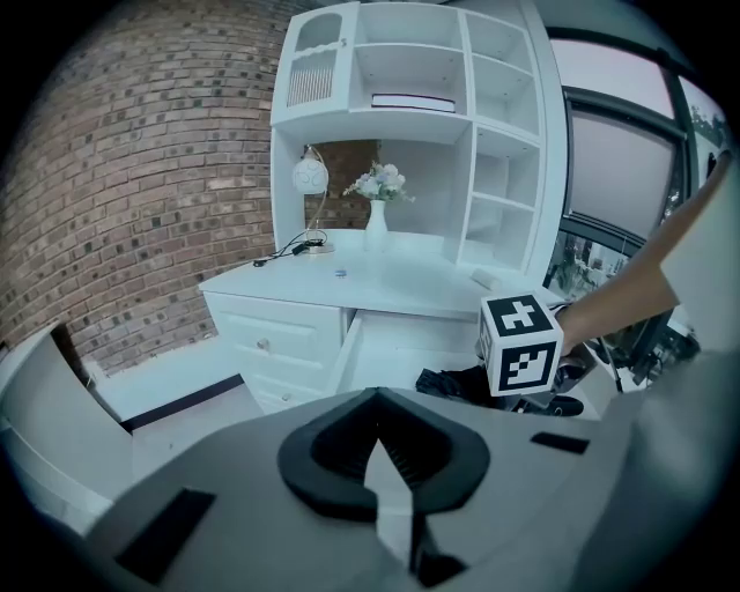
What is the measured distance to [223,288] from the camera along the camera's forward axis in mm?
331

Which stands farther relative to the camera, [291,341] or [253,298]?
[291,341]

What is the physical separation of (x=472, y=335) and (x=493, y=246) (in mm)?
622

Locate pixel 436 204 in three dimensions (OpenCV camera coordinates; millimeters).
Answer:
(387, -590, 967)

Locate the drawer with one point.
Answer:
[346, 354]

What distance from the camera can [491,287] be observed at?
0.38 metres

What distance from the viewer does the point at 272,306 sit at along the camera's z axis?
32.2 cm

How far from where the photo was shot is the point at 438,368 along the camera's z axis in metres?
0.33

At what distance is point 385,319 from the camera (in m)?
0.35

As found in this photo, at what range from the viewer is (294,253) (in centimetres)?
58.0

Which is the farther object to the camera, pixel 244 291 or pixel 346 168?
pixel 346 168

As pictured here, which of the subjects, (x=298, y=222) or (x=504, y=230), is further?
(x=298, y=222)

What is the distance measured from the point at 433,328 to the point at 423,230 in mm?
879

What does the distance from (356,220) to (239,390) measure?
4.340ft

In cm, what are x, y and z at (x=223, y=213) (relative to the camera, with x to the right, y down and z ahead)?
(-68.1, -39.1, 60.0)

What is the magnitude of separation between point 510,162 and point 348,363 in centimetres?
97.0

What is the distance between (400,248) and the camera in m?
0.79

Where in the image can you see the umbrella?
(457, 383)

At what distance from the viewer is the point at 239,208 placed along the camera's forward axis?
0.64 metres
